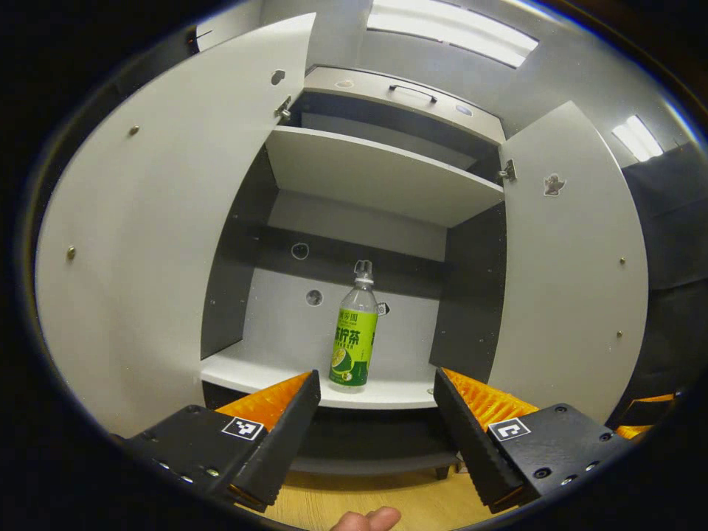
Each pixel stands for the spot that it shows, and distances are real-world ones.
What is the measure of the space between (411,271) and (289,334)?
1.091ft

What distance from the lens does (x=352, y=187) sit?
1.585 feet

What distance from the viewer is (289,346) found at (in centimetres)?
50.2

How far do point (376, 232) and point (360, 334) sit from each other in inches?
12.61

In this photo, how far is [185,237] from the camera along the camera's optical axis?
0.604ft

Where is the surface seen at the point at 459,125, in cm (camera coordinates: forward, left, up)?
(38.4, -20.9, 34.1)

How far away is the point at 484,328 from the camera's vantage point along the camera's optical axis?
0.37 meters

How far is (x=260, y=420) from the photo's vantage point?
8.3cm

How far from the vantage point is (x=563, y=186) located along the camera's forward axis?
0.23 metres

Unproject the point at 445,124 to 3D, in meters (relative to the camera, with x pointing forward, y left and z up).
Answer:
(0.393, -0.180, 0.343)

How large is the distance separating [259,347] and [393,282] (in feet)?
1.18

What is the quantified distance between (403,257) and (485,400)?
0.48 metres

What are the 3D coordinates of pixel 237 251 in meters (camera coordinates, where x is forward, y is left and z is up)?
(0.382, 0.204, 0.029)

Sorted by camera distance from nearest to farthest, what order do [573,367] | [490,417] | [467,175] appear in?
[490,417] → [573,367] → [467,175]

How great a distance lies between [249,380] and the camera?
27.4 centimetres

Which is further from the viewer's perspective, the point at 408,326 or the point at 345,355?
the point at 408,326

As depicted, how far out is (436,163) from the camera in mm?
354

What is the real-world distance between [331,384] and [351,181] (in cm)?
42.0

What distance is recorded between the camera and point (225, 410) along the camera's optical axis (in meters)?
0.08

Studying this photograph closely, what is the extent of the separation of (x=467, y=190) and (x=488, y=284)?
0.680ft

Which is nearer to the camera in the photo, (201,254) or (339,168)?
(201,254)

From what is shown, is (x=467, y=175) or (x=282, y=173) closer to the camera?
(x=467, y=175)

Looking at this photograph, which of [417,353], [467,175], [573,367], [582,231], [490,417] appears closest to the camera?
[490,417]
